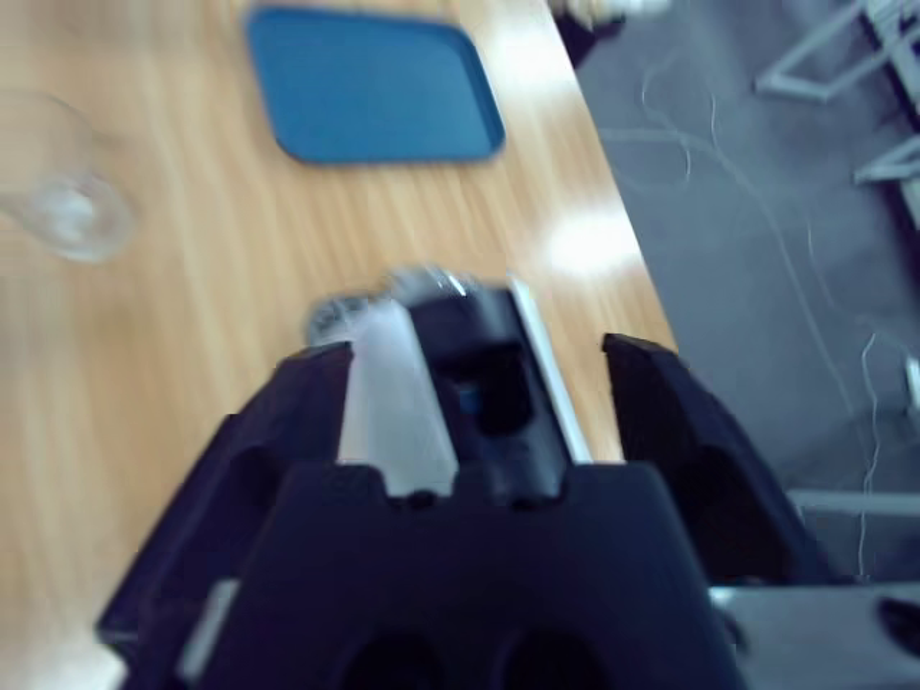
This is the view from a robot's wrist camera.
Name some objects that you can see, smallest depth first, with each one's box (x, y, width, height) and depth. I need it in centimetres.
clear wine glass: [0, 91, 134, 171]; 30.5 cm
blue tray: [246, 7, 259, 157]; 41.4 cm
white metal frame: [788, 490, 132, 28]; 132.2 cm
white metal frame: [755, 0, 165, 104]; 222.5 cm

